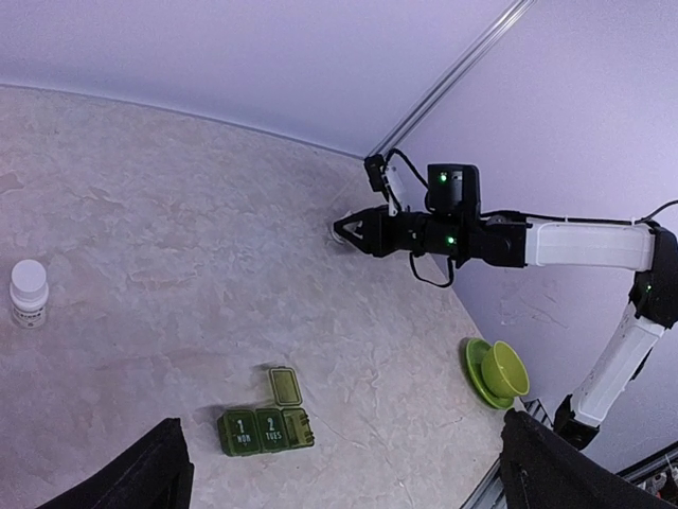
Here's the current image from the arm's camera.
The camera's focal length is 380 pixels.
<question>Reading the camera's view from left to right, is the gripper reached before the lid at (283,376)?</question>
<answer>No.</answer>
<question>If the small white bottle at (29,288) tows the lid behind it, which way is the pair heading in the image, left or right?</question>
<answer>Left.</answer>
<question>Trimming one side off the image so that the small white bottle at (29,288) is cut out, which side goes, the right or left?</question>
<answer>Left.</answer>
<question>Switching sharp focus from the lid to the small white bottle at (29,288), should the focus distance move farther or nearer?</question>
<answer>Nearer.</answer>
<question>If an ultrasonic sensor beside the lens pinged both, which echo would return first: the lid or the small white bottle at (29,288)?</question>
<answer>The small white bottle.</answer>
